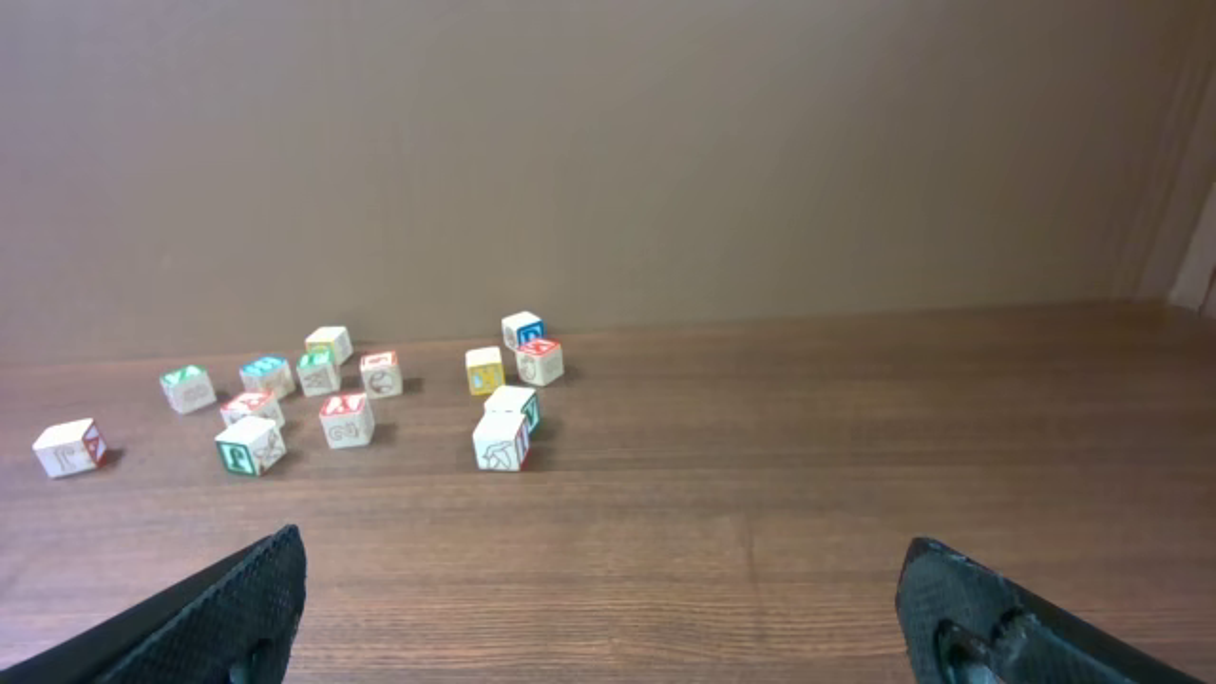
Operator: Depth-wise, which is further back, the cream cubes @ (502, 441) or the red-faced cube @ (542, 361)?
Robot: the red-faced cube
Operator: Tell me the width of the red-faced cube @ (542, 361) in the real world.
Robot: 0.041 m
